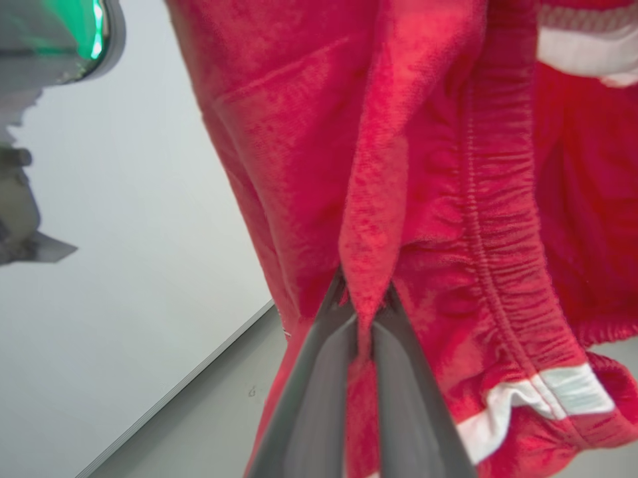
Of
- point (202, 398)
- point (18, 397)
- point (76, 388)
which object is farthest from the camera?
point (202, 398)

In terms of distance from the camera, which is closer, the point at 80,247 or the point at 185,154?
the point at 80,247

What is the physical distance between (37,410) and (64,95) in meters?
0.420

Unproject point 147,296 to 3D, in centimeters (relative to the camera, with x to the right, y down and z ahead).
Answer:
(-27.2, 9.2, 54.5)

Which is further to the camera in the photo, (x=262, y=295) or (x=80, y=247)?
(x=262, y=295)

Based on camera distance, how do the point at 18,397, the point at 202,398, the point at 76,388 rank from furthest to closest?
1. the point at 202,398
2. the point at 76,388
3. the point at 18,397

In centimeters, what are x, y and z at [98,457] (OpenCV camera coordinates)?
(-35.8, 35.7, 54.8)

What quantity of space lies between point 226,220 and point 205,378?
13.65 inches

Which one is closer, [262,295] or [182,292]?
[182,292]

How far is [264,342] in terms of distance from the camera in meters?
0.756

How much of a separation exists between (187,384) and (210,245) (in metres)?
0.275

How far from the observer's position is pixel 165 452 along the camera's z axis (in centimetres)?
59.1

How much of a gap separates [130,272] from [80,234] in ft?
0.293

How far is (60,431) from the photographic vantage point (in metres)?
0.492

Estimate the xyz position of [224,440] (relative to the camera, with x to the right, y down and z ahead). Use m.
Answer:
(-0.166, 0.356, 0.588)

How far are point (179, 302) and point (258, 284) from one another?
0.559 feet

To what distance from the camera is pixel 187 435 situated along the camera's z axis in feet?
2.003

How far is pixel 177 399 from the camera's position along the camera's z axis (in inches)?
26.64

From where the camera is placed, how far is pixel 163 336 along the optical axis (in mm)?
584

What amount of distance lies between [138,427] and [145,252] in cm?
32.5

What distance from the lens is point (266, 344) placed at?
0.747 metres

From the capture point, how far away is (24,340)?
43.7 centimetres

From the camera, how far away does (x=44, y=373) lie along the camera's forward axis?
461mm
